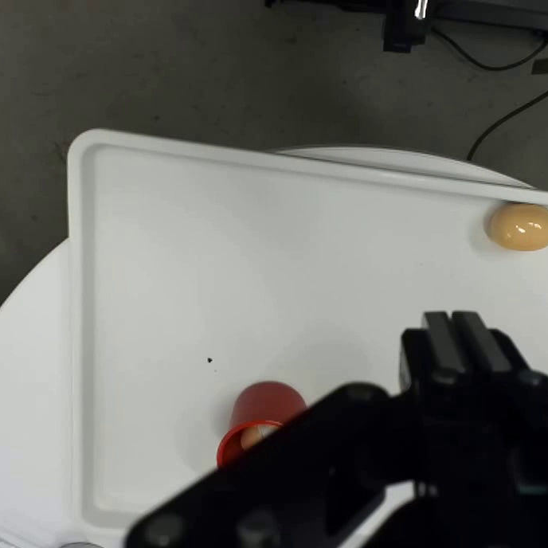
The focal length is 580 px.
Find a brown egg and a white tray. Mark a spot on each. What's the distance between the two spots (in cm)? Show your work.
Brown egg: at (523, 225), depth ≈ 54.5 cm
White tray: at (265, 260), depth ≈ 59.5 cm
Difference across the image ≈ 24.9 cm
Depth difference = 59.5 − 54.5 = 5.0 cm
Straight-line distance = √(difference across the image² + depth difference²) = √(24.9² + 5.0²) = 25.4 cm
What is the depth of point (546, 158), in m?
1.37
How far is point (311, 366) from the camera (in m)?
0.64
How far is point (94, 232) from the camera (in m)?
0.58
